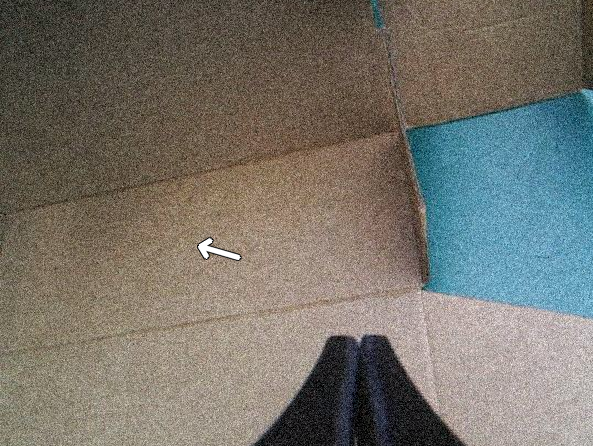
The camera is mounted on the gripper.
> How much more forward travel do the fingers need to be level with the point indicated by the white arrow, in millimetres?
209 millimeters
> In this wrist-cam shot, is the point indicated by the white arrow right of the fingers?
No
